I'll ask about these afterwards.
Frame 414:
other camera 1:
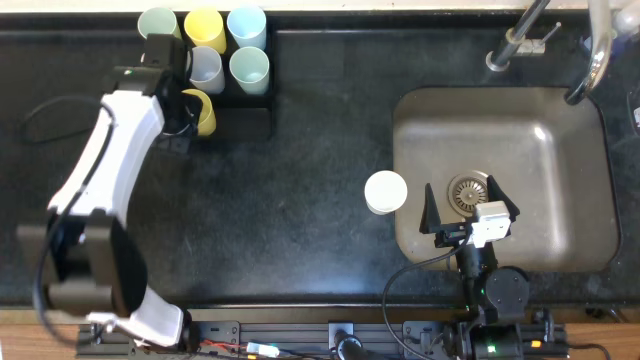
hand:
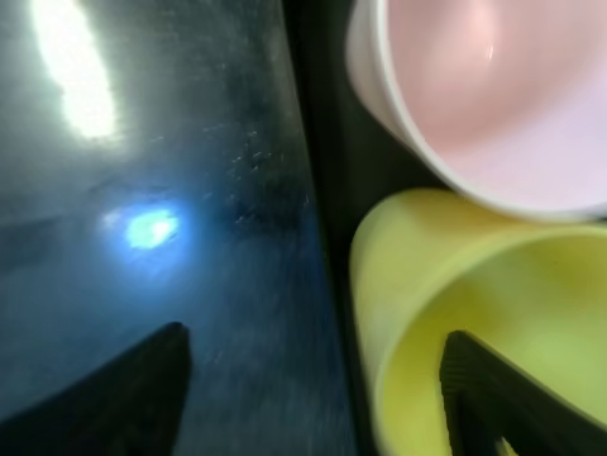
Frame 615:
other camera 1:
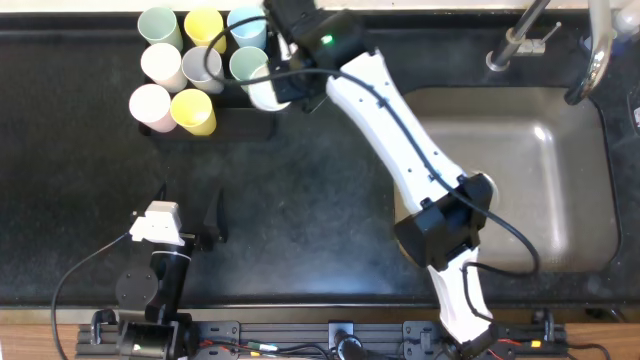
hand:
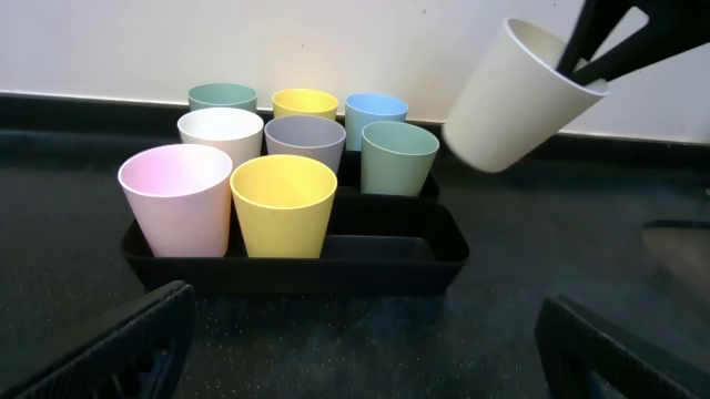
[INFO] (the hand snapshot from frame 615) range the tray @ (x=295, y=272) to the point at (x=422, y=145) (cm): 21
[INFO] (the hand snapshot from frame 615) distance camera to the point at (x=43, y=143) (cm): 47
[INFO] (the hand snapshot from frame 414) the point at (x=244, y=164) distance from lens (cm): 16
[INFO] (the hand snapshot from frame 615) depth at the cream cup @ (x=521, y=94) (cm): 21
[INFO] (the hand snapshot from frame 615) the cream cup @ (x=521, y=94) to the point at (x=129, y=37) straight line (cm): 49
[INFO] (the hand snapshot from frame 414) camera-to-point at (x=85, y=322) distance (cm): 17
